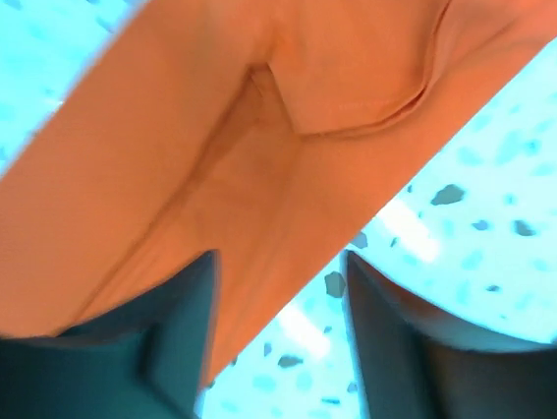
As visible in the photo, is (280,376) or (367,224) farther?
(280,376)

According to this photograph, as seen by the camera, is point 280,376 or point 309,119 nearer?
point 309,119

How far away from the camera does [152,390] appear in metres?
0.073

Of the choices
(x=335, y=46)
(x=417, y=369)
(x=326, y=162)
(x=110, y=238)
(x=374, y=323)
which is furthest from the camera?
(x=110, y=238)

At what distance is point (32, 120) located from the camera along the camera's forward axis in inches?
10.96

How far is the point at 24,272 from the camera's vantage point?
0.296 meters

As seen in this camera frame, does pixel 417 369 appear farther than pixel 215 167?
No

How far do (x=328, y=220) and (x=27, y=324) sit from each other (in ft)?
0.816

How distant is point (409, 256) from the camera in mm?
277

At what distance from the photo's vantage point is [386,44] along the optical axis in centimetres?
24.6

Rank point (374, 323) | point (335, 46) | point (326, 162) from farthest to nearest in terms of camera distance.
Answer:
point (326, 162) > point (335, 46) > point (374, 323)

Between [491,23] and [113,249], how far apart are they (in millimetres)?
300

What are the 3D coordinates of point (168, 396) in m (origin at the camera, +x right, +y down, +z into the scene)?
(-0.023, 0.040, 0.082)

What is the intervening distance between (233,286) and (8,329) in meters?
0.185

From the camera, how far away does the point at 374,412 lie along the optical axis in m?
0.096

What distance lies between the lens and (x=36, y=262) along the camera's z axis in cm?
29.4

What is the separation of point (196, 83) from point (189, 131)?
3.3cm

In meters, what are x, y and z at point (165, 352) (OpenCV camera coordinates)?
(-0.023, 0.030, 0.080)

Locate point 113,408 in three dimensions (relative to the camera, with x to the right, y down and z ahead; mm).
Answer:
(-26, 31, 60)

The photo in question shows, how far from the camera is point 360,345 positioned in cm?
11.8

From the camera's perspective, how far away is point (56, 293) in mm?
297

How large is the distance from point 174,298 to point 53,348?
0.055m

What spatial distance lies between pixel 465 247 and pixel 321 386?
150mm
